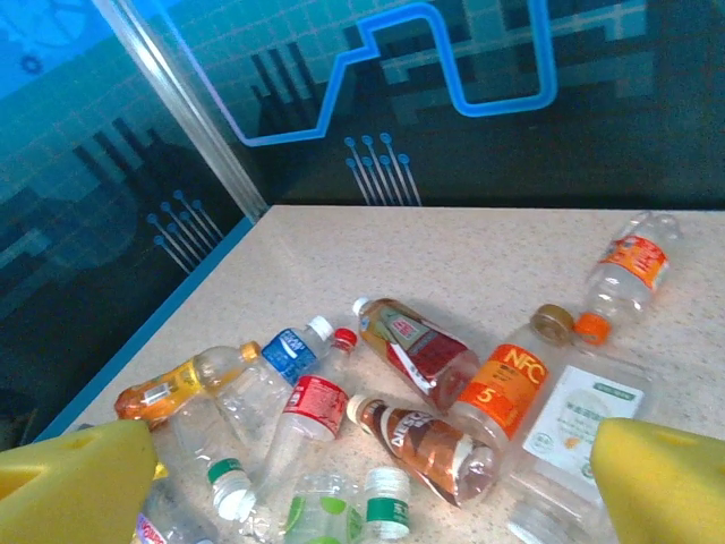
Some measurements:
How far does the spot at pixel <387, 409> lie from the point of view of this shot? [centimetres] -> ~43.7cm
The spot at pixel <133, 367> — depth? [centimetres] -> ~74.5cm
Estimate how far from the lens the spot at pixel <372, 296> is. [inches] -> ~24.8in
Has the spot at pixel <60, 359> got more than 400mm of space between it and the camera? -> yes
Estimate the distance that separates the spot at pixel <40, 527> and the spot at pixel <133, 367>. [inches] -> ~30.4in
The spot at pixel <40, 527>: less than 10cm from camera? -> yes
